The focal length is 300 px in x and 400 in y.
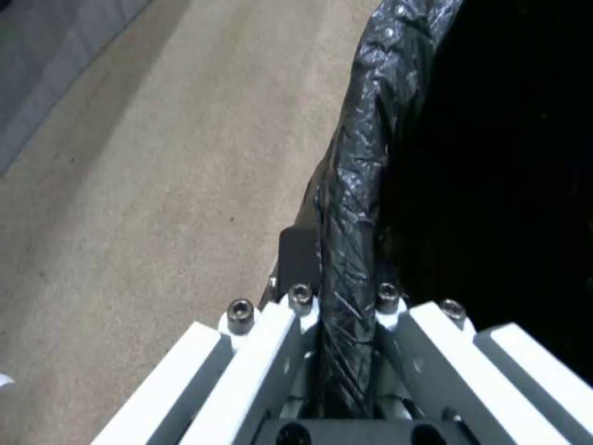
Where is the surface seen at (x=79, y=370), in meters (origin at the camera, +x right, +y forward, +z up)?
(-0.275, 0.376, -0.141)

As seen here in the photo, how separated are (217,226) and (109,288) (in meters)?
0.16

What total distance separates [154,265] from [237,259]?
0.12 metres

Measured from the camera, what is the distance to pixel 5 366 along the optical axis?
37.1cm

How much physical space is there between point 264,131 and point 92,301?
34.4 centimetres

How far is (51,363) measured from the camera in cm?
37.6

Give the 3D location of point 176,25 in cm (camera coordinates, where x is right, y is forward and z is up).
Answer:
(-27.0, 67.4, 33.2)

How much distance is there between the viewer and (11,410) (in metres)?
0.35

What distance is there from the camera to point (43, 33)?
481 mm

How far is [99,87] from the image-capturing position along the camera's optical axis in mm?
565

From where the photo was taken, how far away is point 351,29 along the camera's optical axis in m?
0.71

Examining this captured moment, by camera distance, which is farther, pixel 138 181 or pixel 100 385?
pixel 138 181

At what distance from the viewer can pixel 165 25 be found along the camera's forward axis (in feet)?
2.20

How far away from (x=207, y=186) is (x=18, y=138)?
0.31 metres

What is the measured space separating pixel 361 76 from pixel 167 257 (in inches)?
16.27

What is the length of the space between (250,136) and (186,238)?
190mm

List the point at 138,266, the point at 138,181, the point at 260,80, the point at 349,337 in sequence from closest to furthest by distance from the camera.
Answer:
the point at 349,337 → the point at 138,266 → the point at 138,181 → the point at 260,80

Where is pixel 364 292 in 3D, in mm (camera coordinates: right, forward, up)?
(20, 89, -16)

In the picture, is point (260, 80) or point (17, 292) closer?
point (17, 292)

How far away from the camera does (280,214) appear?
0.51m

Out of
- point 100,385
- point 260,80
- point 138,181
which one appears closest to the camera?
point 100,385

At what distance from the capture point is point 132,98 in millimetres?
566
